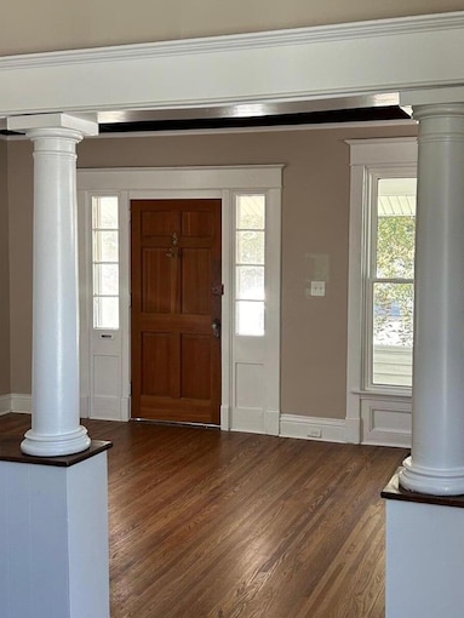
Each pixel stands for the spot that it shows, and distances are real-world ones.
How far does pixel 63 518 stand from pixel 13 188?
5.04 m

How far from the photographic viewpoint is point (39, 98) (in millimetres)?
2751

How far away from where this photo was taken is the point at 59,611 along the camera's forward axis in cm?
276

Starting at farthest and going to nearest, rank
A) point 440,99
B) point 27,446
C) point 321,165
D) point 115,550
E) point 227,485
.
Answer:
point 321,165 → point 227,485 → point 115,550 → point 27,446 → point 440,99

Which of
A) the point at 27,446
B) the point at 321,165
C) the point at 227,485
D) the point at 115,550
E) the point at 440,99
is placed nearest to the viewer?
the point at 440,99

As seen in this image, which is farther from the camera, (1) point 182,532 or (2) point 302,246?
(2) point 302,246

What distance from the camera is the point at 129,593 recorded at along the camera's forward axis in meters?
3.57

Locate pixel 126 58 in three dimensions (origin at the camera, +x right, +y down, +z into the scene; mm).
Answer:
(-363, -866, 2606)

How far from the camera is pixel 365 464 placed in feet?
18.1

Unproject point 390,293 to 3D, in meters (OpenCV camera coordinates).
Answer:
(1.26, -0.12, 5.89)

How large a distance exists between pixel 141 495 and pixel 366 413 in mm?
2020

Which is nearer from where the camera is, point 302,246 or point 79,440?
point 79,440

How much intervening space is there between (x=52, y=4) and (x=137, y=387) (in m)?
4.53

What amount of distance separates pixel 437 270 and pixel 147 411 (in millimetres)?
4889

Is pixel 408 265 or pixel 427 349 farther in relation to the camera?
pixel 408 265

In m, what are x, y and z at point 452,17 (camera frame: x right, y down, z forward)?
(0.65, -0.86, 2.17)

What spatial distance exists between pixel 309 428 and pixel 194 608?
2.93 m

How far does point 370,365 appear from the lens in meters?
5.95

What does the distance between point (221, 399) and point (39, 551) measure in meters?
3.81

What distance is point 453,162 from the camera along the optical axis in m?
2.28

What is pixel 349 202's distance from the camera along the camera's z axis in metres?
5.93

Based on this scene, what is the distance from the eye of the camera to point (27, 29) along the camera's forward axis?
110 inches

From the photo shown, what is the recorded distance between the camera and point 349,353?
19.7 ft
